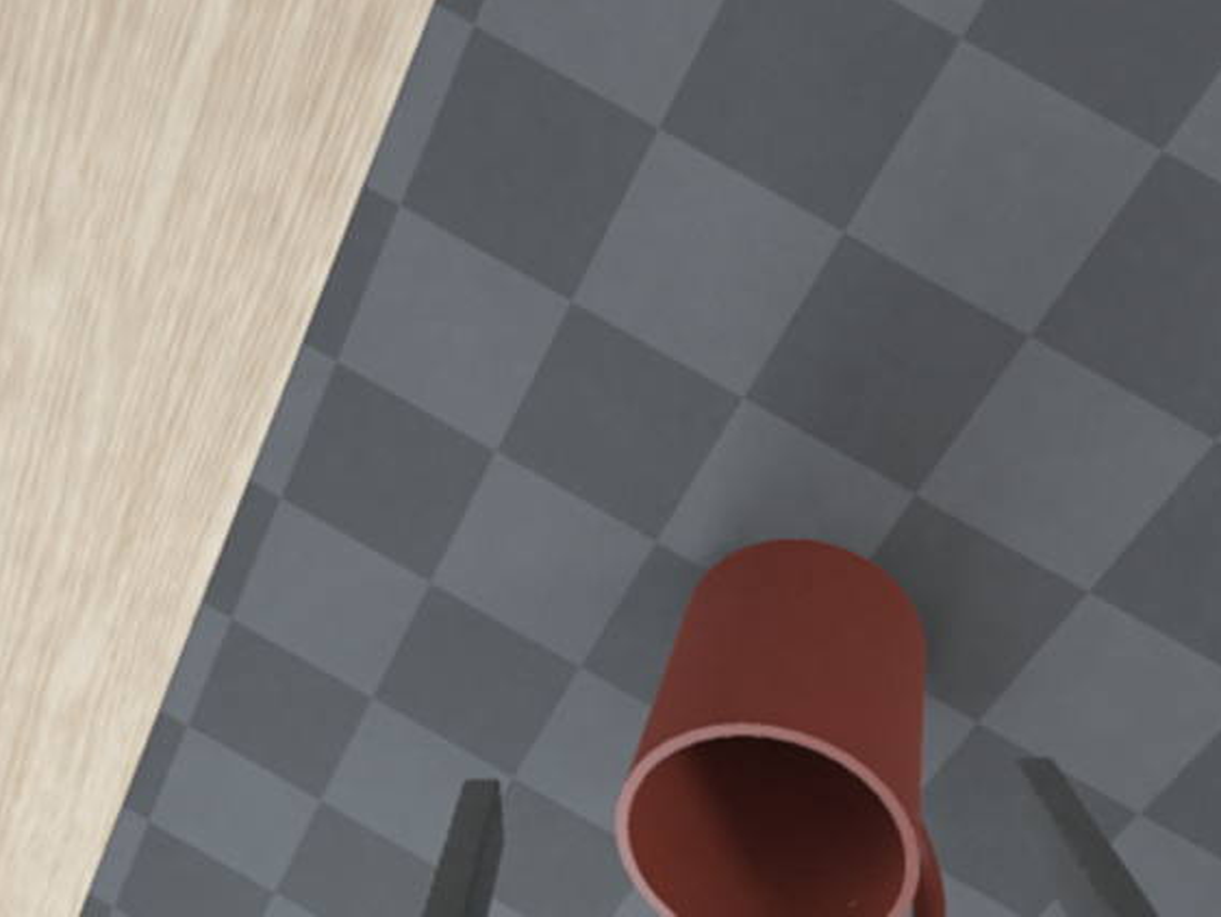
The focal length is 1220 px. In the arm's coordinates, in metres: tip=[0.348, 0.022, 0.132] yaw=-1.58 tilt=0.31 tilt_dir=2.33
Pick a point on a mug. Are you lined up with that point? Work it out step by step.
Mug: at (772, 800)
Going straight down, the gripper lands at: (854, 324)
Offset right in the picture ≈ -0.020 m
Offset up in the picture ≈ -0.141 m
Picture right, in the arm's axes = (cos(yaw), sin(yaw)) = (cos(-1.58), sin(-1.58)) = (-0.009, -1.000)
Picture up, in the arm's axes = (-sin(yaw), cos(yaw)) = (1.000, -0.009)
Move = offset right × picture right + offset up × picture up = -0.020 × (-0.009, -1.000) + (-0.141) × (1.000, -0.009) = (-0.141, 0.021) m
Target = tip + move = (0.348, 0.022) + (-0.141, 0.021) = (0.207, 0.043) m
Length of the move = √((-0.141)² + 0.021²) = 0.143 m
Lined up (within 0.02 m)? 0.143 ≥ 0.02, so no
